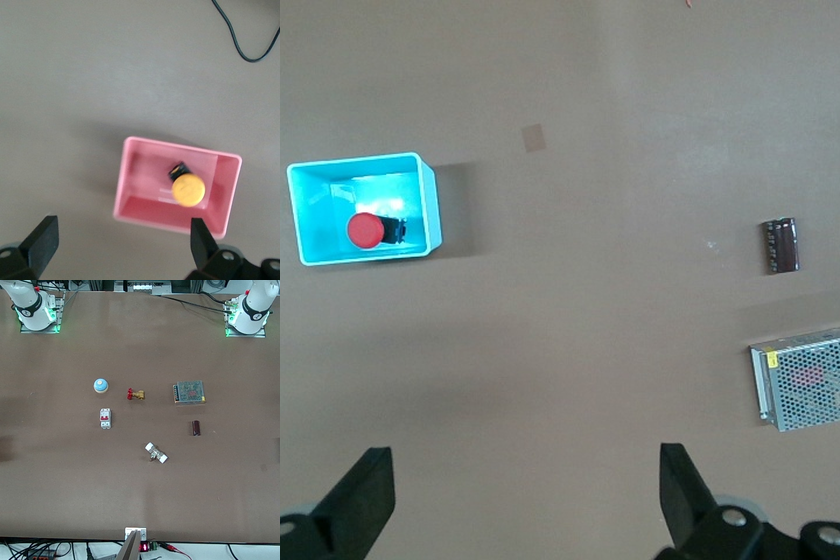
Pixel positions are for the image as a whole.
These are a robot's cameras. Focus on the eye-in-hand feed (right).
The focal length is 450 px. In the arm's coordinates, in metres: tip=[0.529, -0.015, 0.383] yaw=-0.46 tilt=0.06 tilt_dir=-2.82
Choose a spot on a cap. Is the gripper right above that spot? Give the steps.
Cap: at (364, 230)
Going straight down, the gripper lands at: (564, 293)
Offset right in the image ~ -0.205 m
Offset up in the image ~ 0.081 m
Image right, in the arm's axes = (cos(yaw), sin(yaw)) = (cos(-0.46), sin(-0.46)) = (0.896, -0.444)
Image up, in the arm's axes = (-sin(yaw), cos(yaw)) = (0.444, 0.896)
Move = offset right * image right + offset up * image up = -0.205 * (0.896, -0.444) + 0.081 * (0.444, 0.896) = (-0.148, 0.164) m
New position = tip + move = (0.529, -0.015) + (-0.148, 0.164) = (0.381, 0.149) m
Distance to move = sqrt((-0.148)**2 + 0.164**2) = 0.221 m
Lined up (within 0.02 m)? 0.221 >= 0.02, so no
